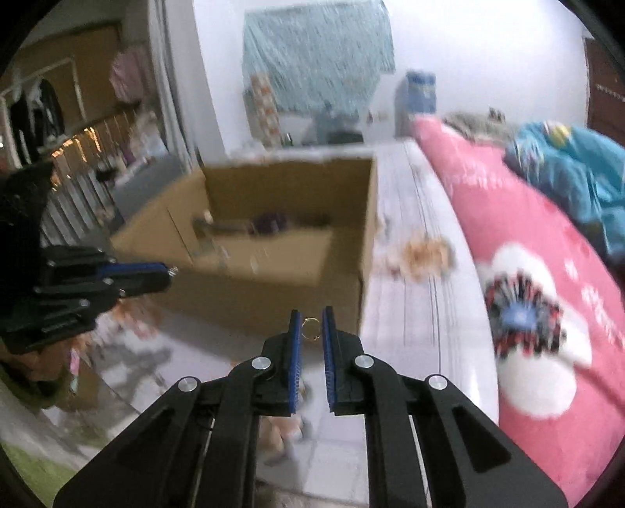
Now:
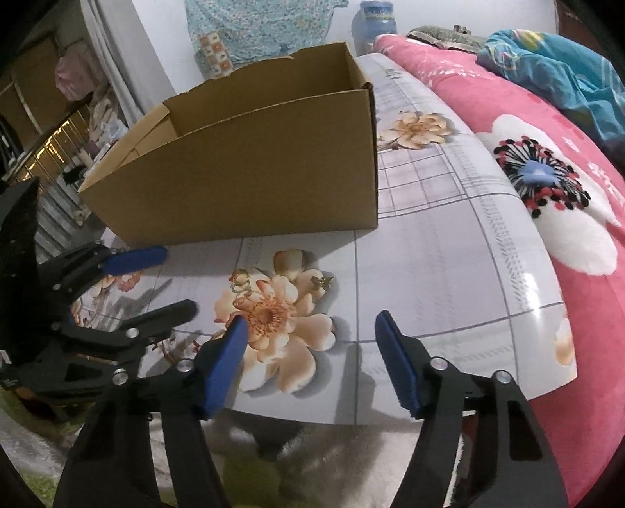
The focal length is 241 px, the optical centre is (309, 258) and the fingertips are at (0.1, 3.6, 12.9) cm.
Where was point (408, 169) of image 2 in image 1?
[399, 306]
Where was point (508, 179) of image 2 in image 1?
[487, 323]
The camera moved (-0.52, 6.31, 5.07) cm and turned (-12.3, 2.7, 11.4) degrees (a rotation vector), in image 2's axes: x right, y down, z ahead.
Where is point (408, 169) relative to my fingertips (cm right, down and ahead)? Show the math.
Same point in image 1: (399, 306)
Lens distortion: too large to triangulate
Depth by eye ≈ 20.5 cm
Right of the camera ≈ 9.5 cm
Down from the camera ≈ -8.5 cm
Offset = (right, down, depth) - fingertips = (9.5, -8.5, 20.5) - (0.1, 3.6, 12.9) = (9.4, -12.1, 7.6) cm
Would closing now pinch that exact spot? no
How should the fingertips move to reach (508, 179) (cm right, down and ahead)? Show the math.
Same point in image 1: (487, 323)
Lens distortion: too large to triangulate
Depth by eye ≈ 15.8 cm
Right of the camera ≈ 18.5 cm
Down from the camera ≈ -7.4 cm
Offset = (right, down, depth) - fingertips = (18.5, -7.4, 15.8) - (0.1, 3.6, 12.9) = (18.4, -11.0, 2.9) cm
Would closing now pinch that exact spot? no
